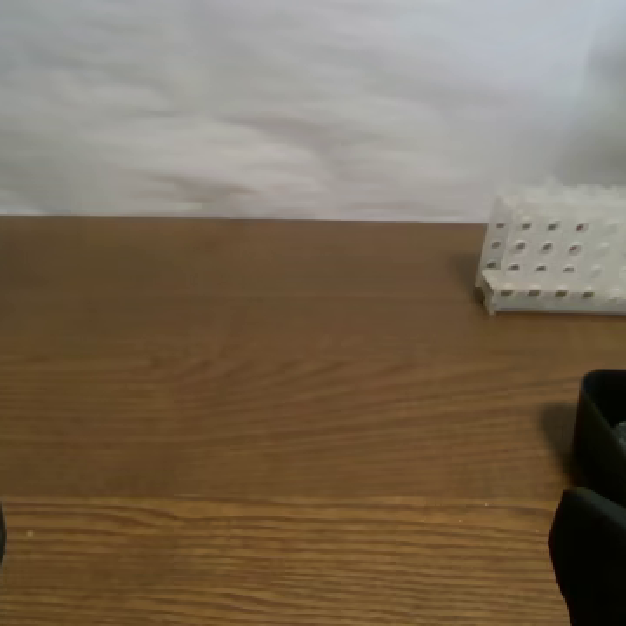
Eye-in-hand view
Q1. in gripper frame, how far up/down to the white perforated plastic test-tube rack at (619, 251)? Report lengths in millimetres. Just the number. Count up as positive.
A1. -79

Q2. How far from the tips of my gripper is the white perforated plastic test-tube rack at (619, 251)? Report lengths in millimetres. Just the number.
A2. 449

